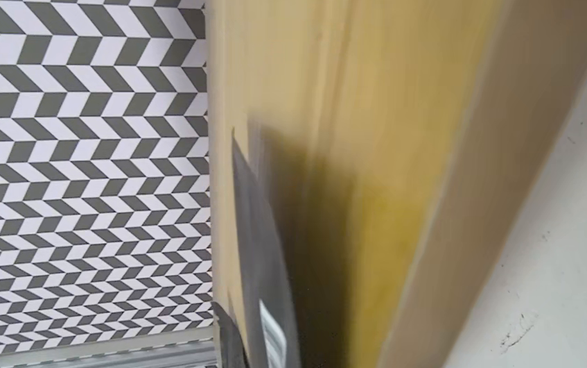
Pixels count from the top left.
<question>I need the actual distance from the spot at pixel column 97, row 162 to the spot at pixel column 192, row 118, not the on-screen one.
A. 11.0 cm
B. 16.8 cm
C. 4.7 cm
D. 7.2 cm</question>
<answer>A</answer>
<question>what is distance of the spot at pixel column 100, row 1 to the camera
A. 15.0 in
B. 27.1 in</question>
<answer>A</answer>
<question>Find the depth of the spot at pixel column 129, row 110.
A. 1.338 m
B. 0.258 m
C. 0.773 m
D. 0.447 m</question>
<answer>D</answer>
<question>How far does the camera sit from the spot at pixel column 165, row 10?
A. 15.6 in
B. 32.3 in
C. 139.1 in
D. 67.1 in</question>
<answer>A</answer>
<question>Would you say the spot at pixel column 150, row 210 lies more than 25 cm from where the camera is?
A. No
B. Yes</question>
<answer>B</answer>
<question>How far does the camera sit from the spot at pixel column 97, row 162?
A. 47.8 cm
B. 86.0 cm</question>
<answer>A</answer>
